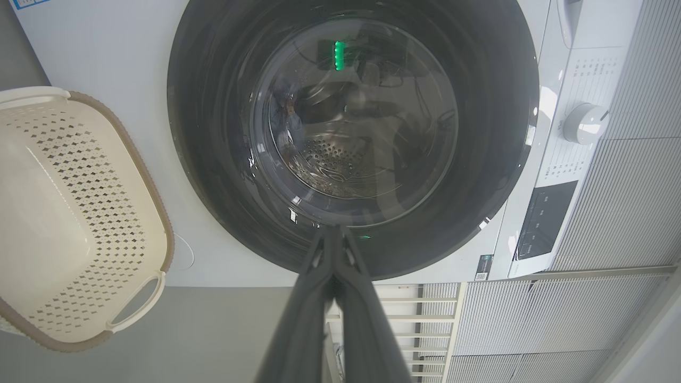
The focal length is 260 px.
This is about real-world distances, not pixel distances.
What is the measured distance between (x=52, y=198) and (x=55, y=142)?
87 millimetres

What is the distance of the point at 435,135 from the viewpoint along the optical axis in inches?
15.16

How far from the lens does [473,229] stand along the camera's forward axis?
39.6 centimetres

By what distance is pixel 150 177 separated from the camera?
1.385 feet

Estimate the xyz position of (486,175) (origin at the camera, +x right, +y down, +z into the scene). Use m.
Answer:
(0.204, -0.041, 0.362)

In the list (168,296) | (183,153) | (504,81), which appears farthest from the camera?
(168,296)

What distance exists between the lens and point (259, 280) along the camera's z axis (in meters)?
0.54

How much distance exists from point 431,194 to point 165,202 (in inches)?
18.29

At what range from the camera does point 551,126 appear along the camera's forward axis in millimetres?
378

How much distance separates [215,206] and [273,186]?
0.317 ft

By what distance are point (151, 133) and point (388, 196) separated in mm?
394

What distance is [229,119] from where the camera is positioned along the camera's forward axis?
0.37 m

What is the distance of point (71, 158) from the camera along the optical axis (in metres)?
0.39

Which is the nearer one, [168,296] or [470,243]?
[470,243]

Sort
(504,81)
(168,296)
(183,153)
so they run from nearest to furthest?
(504,81) < (183,153) < (168,296)

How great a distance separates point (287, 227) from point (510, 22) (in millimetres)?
406

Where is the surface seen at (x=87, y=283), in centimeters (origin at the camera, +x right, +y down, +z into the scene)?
(-37.8, 11.8, 36.8)

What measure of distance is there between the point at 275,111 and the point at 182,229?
29.6cm

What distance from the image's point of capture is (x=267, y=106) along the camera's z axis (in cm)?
38.9

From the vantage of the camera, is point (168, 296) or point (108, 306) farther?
point (168, 296)

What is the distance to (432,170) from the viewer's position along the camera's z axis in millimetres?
404

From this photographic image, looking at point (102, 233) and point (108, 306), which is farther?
point (102, 233)

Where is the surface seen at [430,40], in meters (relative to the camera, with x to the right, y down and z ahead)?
(0.110, -0.201, 0.314)
